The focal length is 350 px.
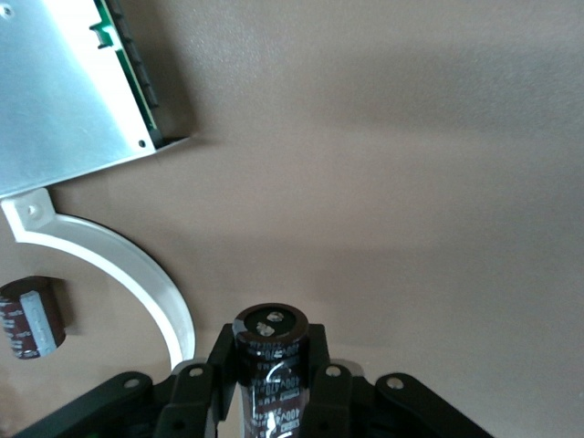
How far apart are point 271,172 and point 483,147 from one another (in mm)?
107

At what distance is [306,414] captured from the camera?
9.0cm

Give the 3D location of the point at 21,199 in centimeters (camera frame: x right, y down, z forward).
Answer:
(-15.0, -1.3, 19.2)

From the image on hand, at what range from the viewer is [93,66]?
0.461ft

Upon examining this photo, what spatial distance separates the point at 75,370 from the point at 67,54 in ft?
0.771

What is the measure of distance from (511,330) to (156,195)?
8.83 inches

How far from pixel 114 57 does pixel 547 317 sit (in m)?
0.258

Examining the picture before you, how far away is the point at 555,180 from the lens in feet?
0.571

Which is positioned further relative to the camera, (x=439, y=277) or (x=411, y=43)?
(x=439, y=277)

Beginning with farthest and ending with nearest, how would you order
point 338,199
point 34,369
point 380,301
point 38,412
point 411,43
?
point 38,412 → point 34,369 → point 380,301 → point 338,199 → point 411,43

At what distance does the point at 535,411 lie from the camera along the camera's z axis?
0.232 meters

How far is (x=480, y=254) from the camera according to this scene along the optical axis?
0.194 metres

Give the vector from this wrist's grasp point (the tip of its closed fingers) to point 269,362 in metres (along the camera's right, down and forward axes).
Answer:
(0.001, -0.012, -0.038)

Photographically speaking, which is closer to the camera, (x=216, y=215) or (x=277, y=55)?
(x=277, y=55)

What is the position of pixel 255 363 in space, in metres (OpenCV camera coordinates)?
(-0.014, 0.051, 0.128)

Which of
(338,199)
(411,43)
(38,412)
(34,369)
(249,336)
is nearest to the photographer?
(249,336)

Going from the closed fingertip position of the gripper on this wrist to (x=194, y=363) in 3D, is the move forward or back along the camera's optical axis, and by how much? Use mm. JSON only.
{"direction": "back", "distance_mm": 41}

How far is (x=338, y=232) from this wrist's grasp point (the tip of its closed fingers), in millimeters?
75

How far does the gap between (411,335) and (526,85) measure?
0.490 ft

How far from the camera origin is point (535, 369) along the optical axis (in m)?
0.219

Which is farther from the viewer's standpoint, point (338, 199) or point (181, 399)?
point (338, 199)

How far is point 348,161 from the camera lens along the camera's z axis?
18.2 cm

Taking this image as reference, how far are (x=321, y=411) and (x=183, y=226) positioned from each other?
0.478ft

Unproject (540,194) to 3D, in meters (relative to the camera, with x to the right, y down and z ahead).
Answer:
(0.125, -0.014, 0.178)

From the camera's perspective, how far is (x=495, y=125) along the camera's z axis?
16.8 centimetres

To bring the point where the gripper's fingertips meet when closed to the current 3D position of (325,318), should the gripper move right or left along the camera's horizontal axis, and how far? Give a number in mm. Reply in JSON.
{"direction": "right", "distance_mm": 29}

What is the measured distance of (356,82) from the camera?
167 mm
